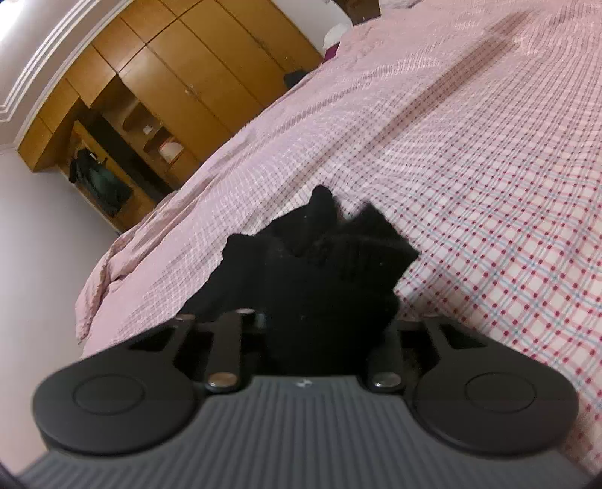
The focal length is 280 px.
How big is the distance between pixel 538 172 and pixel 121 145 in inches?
135.92

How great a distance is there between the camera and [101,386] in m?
0.044

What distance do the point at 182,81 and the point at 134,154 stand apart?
3.596ft

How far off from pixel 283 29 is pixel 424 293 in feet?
9.442

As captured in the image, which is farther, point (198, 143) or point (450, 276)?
point (198, 143)

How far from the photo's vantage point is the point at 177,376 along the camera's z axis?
54mm

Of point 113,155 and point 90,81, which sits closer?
point 90,81

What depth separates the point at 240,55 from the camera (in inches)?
85.11

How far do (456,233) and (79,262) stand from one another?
2.875 m

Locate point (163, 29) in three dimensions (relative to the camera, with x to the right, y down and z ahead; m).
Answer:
(-1.356, -1.974, 1.840)

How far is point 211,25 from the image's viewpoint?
6.472 ft

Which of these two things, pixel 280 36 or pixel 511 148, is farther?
pixel 280 36

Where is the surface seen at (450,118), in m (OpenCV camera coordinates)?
(0.121, -0.100, 0.198)

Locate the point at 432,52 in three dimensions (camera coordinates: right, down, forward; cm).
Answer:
(20.4, -30.0, 34.7)

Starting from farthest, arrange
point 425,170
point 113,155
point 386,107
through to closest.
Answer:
point 113,155 > point 386,107 > point 425,170

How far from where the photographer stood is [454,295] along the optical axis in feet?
0.348

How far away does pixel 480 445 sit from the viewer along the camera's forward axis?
0.033m

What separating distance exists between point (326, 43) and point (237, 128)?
1166 mm

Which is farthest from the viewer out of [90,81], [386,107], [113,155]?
[113,155]

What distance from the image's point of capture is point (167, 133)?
244.1 centimetres

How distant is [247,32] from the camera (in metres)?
2.088

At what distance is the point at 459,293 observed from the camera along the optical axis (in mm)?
105

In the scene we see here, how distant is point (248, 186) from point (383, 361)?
406 mm
